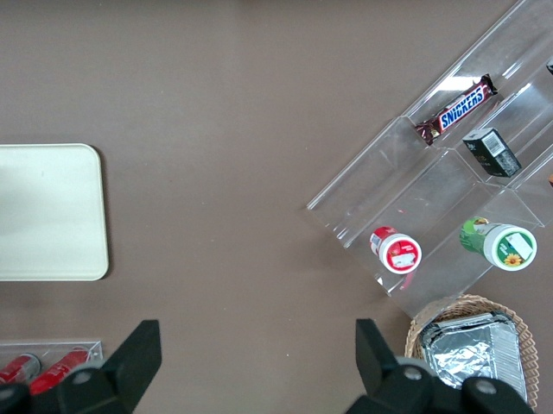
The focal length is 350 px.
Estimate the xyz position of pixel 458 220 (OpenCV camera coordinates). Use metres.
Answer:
(0.310, 0.028, 0.605)

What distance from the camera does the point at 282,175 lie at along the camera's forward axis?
614 millimetres

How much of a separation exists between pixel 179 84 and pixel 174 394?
23.30 inches

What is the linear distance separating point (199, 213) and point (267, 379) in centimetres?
35.0

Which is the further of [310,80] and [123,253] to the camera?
[123,253]

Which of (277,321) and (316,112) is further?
(277,321)

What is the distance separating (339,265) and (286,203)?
151mm

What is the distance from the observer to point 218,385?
2.209ft

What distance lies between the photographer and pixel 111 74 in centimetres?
60.1

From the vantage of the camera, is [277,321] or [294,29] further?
[277,321]

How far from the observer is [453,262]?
1.970 ft

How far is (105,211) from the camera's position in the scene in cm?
63.4

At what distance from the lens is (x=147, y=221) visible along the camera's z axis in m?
0.64

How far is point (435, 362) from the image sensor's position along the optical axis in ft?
1.79

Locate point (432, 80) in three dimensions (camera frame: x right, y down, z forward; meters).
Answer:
(0.254, -0.209, 0.581)

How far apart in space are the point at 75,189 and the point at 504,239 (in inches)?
26.56

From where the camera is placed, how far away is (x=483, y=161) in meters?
0.49

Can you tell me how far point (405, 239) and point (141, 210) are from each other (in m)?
0.46

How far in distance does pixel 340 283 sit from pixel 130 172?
43.6 centimetres

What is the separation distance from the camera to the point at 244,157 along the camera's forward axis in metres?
0.61

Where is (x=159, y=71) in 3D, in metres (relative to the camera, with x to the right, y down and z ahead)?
(-0.212, -0.232, 0.597)
